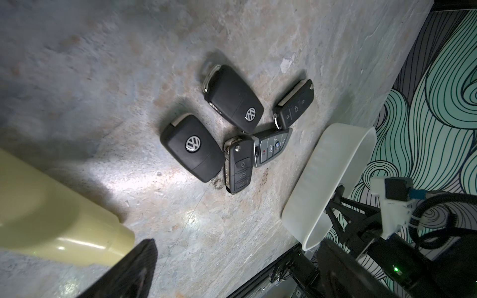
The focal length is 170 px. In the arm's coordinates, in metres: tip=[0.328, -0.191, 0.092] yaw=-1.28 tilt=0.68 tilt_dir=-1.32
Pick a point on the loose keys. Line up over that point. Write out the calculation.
Loose keys: at (191, 147)
Where the gripper would land: (178, 174)
Gap right in the image: about 0.009 m
Gap up in the image: about 0.031 m
Image right, in the arm's axes = (cos(yaw), sin(yaw)) = (cos(-1.28), sin(-1.28)) = (0.287, -0.958)
Image up, in the arm's axes = (-sin(yaw), cos(yaw)) = (0.958, 0.287)
Move = gap right * image right + gap up * image up = 0.009 * (0.287, -0.958) + 0.031 * (0.958, 0.287) = (0.032, 0.000) m
Target = tip + move = (0.328, -0.191) + (0.032, 0.000) = (0.360, -0.191) m
Distance to move = sqrt(0.032^2 + 0.000^2) = 0.032 m
Lined up before moving (within 0.02 m)? 0.032 >= 0.02, so no
